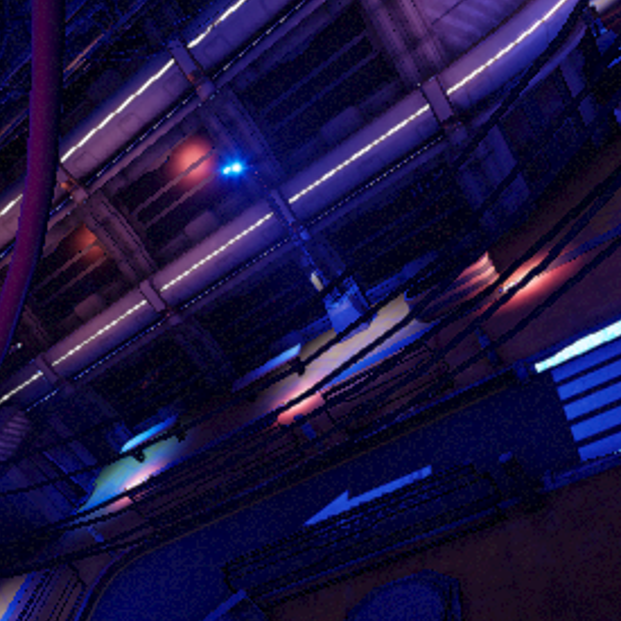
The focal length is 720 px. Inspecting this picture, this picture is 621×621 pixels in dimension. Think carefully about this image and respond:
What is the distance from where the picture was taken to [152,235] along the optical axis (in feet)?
78.3

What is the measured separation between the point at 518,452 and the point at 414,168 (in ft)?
34.3

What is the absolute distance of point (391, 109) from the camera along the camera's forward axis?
20.9 meters

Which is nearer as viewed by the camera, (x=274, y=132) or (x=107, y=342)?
(x=274, y=132)

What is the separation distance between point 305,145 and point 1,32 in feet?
33.6

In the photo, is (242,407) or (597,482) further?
(242,407)

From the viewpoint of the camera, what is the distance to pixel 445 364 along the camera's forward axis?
15909mm

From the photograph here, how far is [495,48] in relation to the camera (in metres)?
20.3

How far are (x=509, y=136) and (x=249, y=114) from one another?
7.19 metres

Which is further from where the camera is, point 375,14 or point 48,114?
point 375,14

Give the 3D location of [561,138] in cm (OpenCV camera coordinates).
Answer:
(693, -451, 2327)

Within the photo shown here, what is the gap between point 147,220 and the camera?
77.7 feet

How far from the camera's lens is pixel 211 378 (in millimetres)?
24885

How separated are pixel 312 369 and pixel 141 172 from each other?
314 inches

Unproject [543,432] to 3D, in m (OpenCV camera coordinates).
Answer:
(4.05, 2.26, 13.22)

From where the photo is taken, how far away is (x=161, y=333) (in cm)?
2408

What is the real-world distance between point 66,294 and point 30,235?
23.2m

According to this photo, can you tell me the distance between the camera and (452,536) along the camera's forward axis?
37.9ft

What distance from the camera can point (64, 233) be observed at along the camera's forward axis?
78.6ft

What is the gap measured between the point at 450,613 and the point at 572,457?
3601 millimetres

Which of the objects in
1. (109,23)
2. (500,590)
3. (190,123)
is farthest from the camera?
(190,123)

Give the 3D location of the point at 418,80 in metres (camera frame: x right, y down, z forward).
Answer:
(2.61, -5.63, 20.99)

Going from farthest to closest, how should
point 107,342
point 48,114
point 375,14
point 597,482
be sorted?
point 107,342 → point 375,14 → point 597,482 → point 48,114
